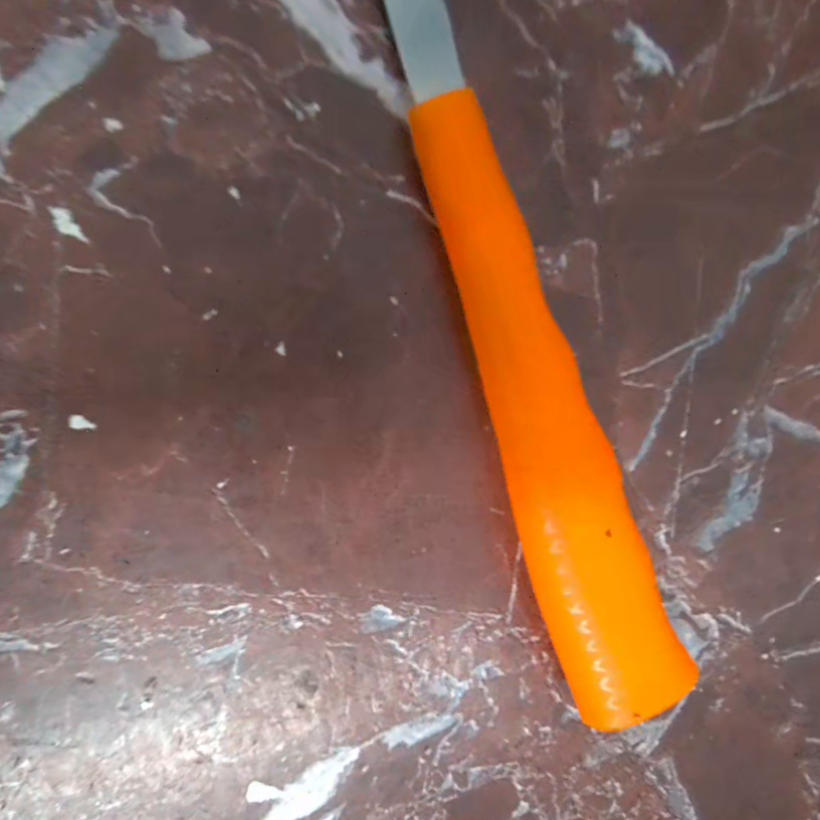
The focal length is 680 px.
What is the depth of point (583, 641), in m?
0.16
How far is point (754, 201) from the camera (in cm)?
16.8
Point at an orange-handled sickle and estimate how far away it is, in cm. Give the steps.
Location: (591, 570)
Endpoints: (415, 107), (649, 719)
Size in the image = sqrt((649 - 415)**2 + (719 - 107)**2) = 655 px
Real size ~ 14.3 cm
Depth = focal length * real size / size in the image = 680 * 14.3 / 655 = 14.8 cm
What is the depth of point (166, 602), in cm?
16.8
